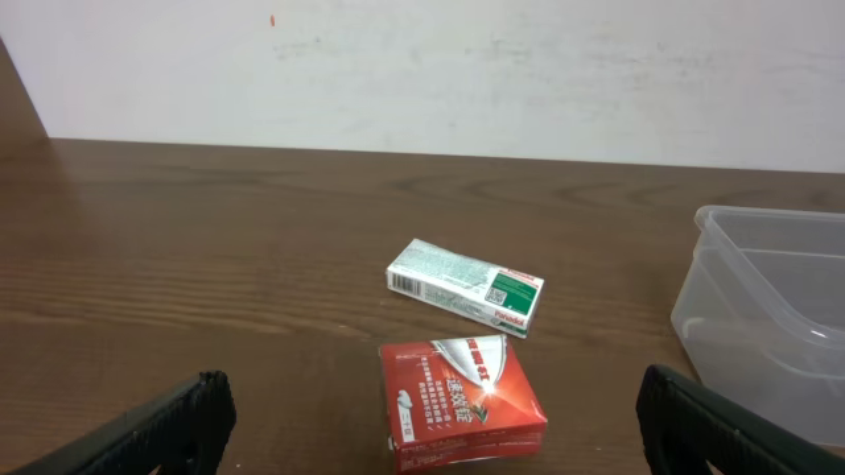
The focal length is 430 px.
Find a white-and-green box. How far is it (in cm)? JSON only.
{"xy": [465, 285], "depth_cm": 33.4}
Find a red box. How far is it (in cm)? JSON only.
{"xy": [460, 401], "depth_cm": 23.9}
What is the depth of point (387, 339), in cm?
32.2
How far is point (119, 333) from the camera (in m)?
0.32
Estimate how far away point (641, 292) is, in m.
0.38
